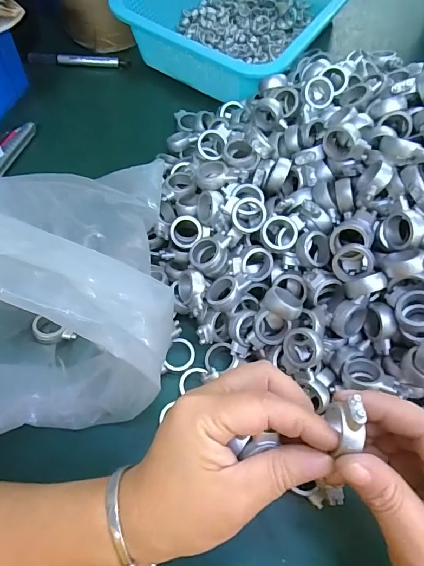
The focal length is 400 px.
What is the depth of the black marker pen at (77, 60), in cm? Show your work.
Opposite edges: (26, 58), (127, 63)
Real span parallel to the image plane: about 11.2 cm
Span in the image = sqrt((127 - 26)^2 + (63 - 58)^2) = 101 px
Distance from the camera = focal length * real span / span in the image = 400 * 11.2 / 101 = 44.4 cm
